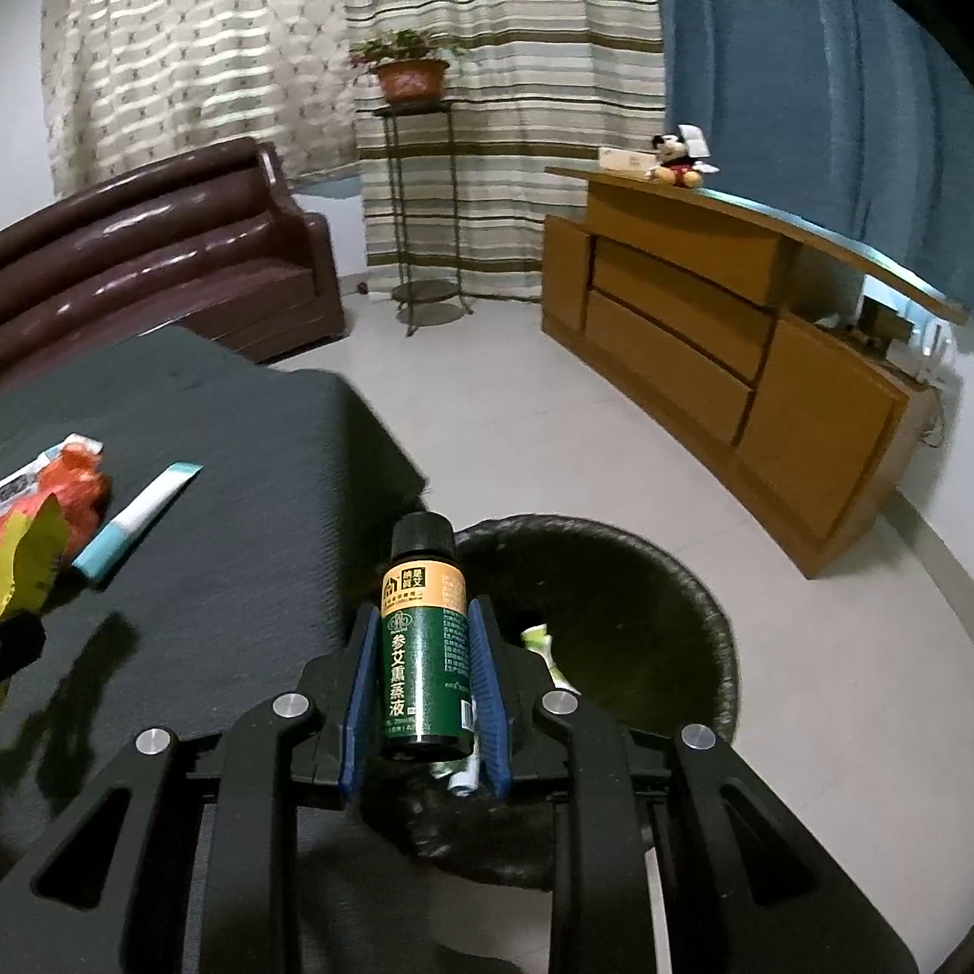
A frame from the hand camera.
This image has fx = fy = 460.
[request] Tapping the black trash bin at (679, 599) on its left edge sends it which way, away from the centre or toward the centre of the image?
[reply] away from the centre
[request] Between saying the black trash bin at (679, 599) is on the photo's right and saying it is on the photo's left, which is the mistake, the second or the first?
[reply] the second
